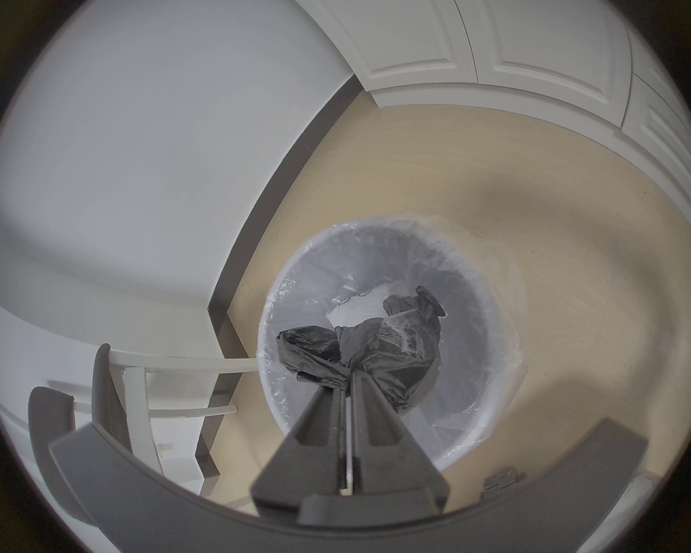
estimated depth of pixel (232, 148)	49.4 cm
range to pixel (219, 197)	54.4 cm
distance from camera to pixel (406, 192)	42.6 cm
